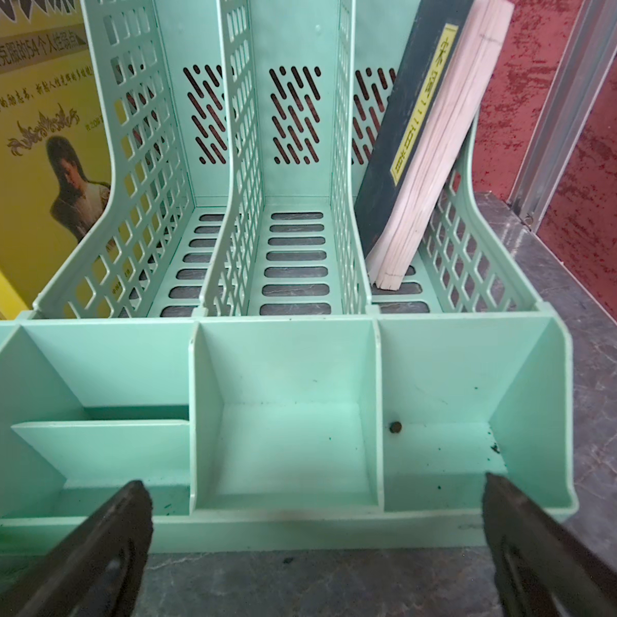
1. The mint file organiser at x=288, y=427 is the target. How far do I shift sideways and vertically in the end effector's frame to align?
left by 1.4 centimeters, then down by 5.5 centimeters
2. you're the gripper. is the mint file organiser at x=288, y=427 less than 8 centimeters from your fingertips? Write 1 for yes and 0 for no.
0
